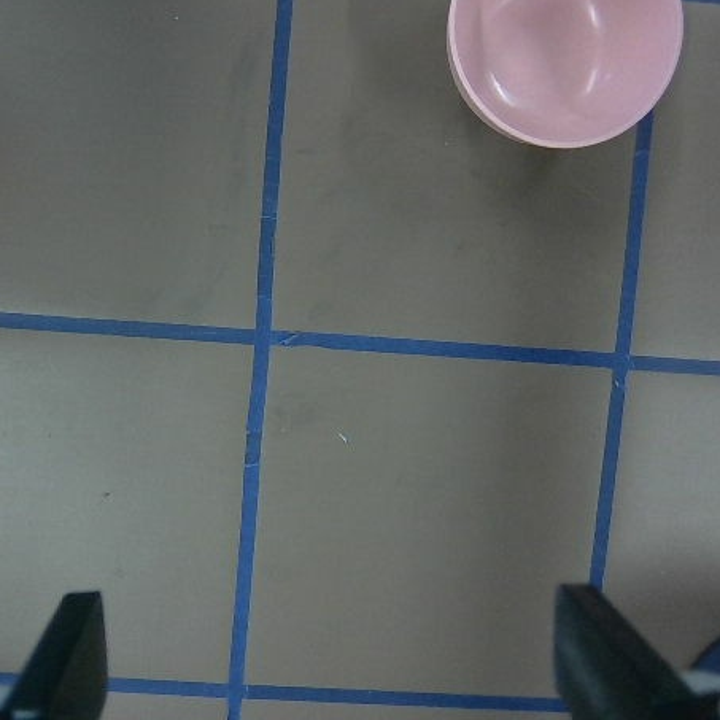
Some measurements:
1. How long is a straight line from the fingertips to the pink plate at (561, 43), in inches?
16.8
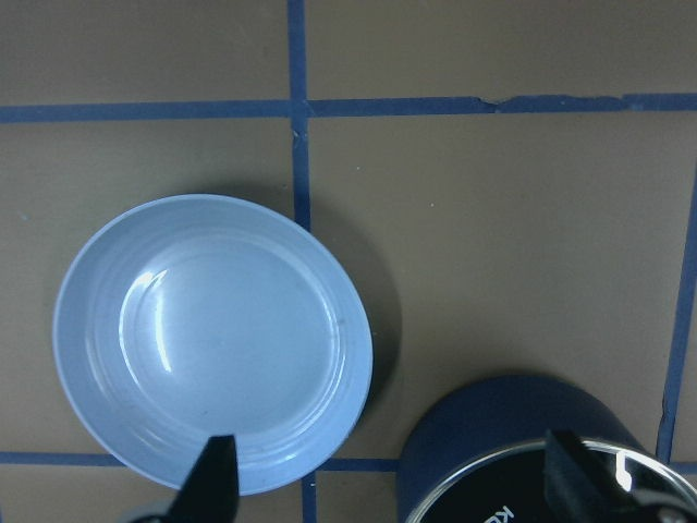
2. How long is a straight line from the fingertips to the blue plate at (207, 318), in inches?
7.9
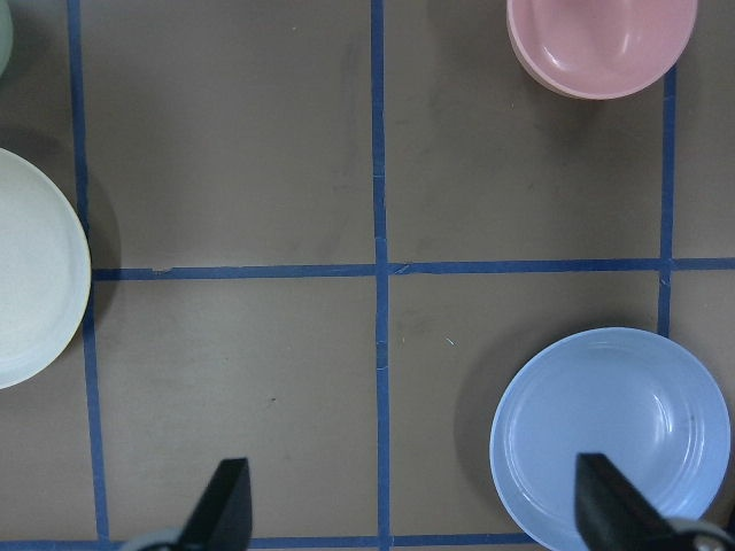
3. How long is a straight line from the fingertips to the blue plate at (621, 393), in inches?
14.2
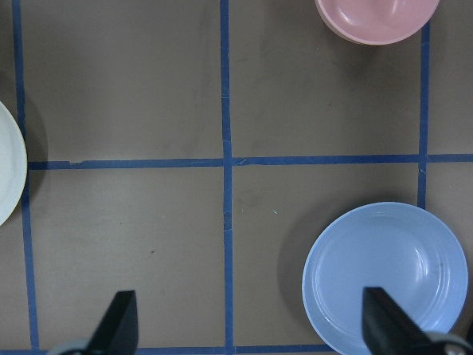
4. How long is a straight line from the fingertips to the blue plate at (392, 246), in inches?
14.3
